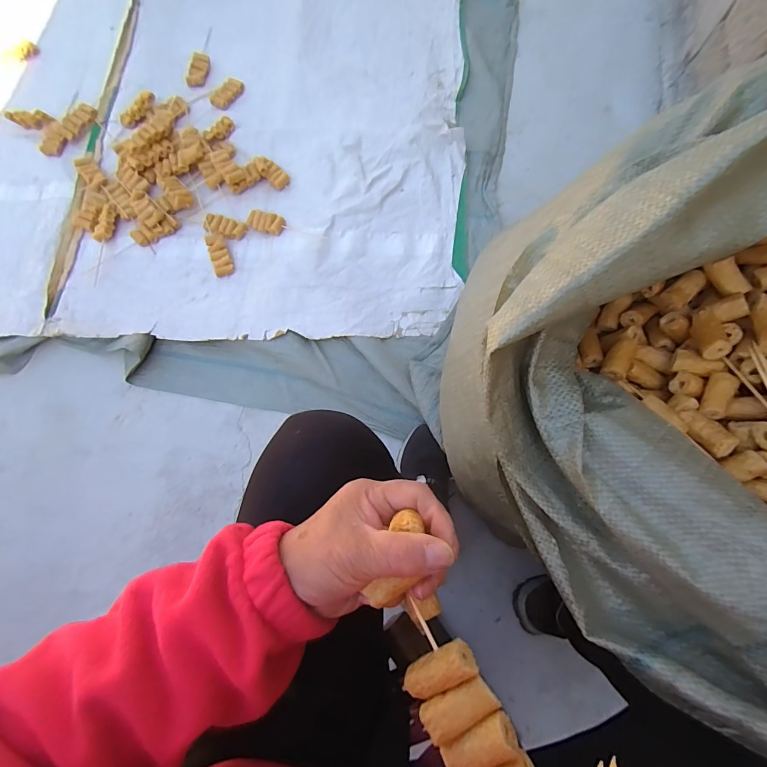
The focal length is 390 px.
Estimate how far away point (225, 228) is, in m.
0.880
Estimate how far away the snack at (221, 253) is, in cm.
86.3
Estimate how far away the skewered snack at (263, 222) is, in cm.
86.9
